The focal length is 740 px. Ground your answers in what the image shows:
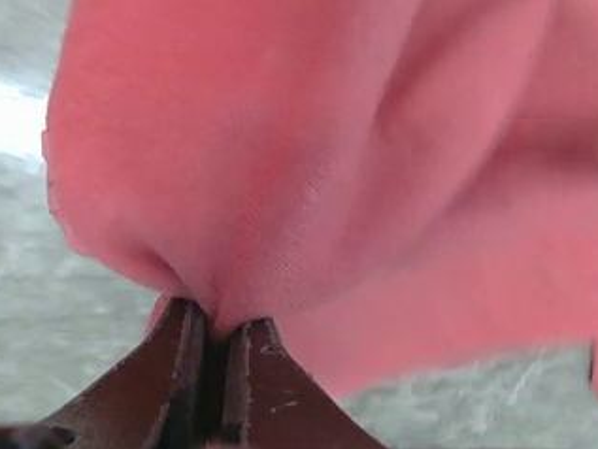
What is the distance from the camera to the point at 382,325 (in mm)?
336

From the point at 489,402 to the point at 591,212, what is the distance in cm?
12.7

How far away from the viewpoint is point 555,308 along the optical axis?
343 millimetres

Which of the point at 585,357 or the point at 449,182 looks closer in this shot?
the point at 449,182

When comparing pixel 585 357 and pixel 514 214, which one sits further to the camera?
pixel 585 357

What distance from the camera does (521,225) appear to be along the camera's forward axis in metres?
0.314

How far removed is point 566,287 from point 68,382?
0.236 meters

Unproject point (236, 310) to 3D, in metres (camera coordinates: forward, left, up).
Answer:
(0.126, 0.011, -0.015)

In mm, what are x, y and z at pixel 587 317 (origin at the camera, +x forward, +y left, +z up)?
(347, -132, -43)

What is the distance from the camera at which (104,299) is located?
0.335m

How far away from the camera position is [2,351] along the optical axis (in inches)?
13.32

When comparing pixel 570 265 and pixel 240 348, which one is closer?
pixel 240 348

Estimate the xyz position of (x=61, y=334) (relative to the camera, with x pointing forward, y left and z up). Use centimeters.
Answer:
(33.9, 11.1, -5.1)

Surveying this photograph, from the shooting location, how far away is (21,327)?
13.16 inches

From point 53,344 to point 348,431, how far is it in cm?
29.1

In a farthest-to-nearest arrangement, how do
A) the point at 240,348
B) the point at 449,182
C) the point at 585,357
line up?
the point at 585,357 > the point at 449,182 > the point at 240,348

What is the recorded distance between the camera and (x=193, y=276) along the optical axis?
145 mm

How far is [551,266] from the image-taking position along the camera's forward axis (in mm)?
332

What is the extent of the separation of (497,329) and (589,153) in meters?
0.089

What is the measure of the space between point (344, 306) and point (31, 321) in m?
0.144

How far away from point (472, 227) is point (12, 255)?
0.651 feet

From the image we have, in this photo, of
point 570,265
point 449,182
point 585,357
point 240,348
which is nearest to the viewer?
point 240,348

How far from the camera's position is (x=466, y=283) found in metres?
0.330
